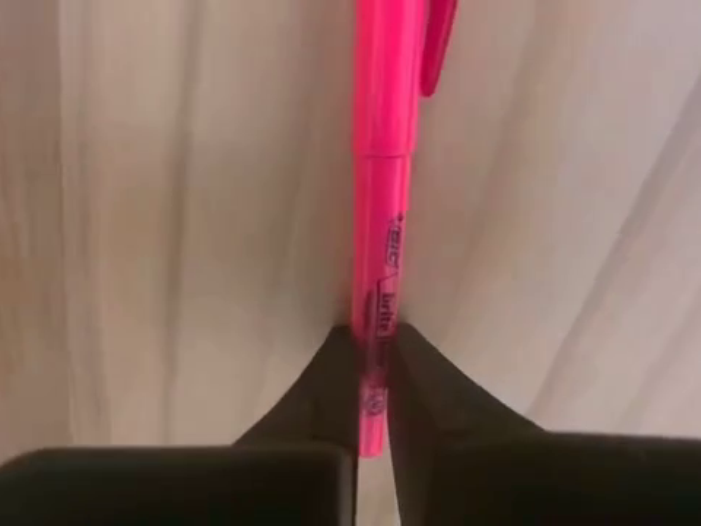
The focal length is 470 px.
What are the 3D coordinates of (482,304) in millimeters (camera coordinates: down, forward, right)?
(10, 112, 30)

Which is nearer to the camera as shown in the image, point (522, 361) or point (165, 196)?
point (165, 196)

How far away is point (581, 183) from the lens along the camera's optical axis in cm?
10.2

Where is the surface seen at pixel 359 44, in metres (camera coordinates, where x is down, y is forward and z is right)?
(-0.037, 0.081, 0.001)

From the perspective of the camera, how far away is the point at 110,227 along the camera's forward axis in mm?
93

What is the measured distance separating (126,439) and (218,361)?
35 millimetres

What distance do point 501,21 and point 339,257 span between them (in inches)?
2.12

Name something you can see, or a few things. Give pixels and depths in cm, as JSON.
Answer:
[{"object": "thin pink plastic marker", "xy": [381, 176], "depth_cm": 8.8}]

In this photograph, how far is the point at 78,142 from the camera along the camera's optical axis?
8.5 centimetres

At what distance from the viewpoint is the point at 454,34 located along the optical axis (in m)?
0.086

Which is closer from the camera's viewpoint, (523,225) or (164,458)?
(164,458)

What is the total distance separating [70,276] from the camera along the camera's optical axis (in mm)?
96

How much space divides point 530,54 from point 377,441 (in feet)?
0.285

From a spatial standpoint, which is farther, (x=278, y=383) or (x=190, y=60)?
(x=278, y=383)

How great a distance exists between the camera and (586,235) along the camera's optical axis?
10.8 cm

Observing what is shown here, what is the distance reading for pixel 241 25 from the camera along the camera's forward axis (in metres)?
0.081

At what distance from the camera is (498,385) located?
12.4cm
